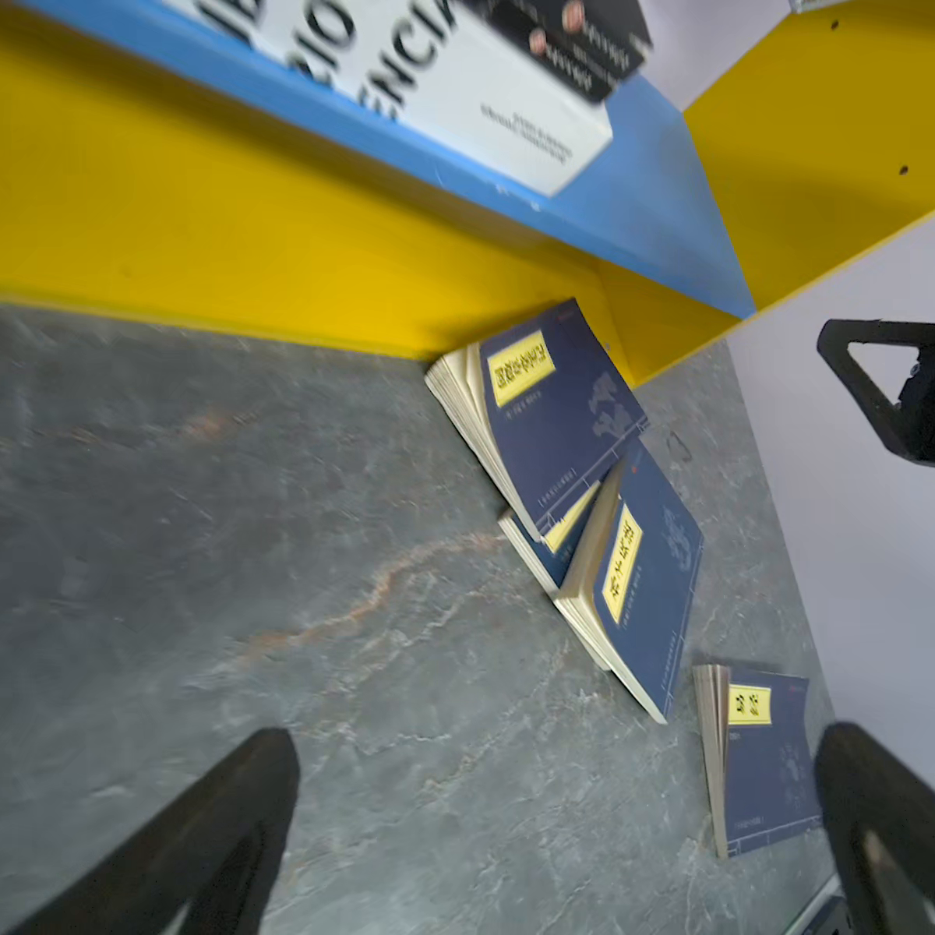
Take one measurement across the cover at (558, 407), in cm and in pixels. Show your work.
Physical span ~ 12.6 cm
Endpoints: (518, 325), (595, 484)
Apparent span = sqrt((595 - 518)**2 + (484 - 325)**2) = 177 px
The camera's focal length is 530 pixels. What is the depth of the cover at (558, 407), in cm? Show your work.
Depth = focal length * physical span / apparent span = 530 * 12.6 / 177 = 37.7 cm
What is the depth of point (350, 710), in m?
0.252
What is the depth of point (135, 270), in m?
0.239
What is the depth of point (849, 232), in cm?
40.5
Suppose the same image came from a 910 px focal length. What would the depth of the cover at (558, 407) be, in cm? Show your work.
Depth = focal length * physical span / apparent span = 910 * 12.6 / 177 = 64.8 cm
